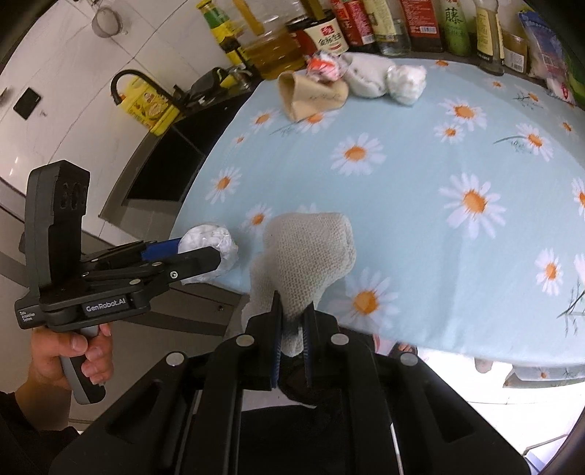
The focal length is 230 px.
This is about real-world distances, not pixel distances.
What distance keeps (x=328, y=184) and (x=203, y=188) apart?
0.20 meters

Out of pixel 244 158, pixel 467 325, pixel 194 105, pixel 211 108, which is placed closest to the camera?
pixel 467 325

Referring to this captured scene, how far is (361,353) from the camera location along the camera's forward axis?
2.74 inches

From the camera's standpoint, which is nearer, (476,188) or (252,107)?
(476,188)

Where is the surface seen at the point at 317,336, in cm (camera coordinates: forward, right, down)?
(8.3, 1.1, 3.7)

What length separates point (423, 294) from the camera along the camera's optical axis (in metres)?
0.14

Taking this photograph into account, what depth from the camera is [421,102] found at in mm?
208

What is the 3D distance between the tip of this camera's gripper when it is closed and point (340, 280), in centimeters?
6.4

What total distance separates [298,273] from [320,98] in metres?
0.24

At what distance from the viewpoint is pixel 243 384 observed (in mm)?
67

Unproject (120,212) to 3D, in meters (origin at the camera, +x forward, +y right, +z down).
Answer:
(0.536, -0.517, -0.093)

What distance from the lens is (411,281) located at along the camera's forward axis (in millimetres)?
152

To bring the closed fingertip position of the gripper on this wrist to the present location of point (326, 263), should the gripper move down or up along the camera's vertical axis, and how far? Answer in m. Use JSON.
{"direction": "up", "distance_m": 0.025}

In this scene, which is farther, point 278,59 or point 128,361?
point 128,361

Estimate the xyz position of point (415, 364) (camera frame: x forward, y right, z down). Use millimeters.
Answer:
(61, 44, 43)

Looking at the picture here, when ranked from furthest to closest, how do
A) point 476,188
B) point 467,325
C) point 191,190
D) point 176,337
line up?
point 176,337 → point 191,190 → point 476,188 → point 467,325

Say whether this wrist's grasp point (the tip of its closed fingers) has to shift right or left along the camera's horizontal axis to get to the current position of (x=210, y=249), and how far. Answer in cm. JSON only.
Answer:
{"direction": "left", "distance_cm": 6.0}

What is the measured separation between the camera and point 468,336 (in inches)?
4.49

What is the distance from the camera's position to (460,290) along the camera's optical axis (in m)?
0.13

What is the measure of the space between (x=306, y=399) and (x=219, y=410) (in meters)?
0.51

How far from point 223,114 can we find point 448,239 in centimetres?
59.7

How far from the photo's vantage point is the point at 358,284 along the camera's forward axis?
0.17 m

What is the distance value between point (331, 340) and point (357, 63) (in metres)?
0.29

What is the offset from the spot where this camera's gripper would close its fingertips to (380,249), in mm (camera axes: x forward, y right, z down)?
(44, 73, -31)

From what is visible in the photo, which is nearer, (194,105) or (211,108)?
(211,108)

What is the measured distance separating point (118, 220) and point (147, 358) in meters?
0.65

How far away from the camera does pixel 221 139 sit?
0.36m
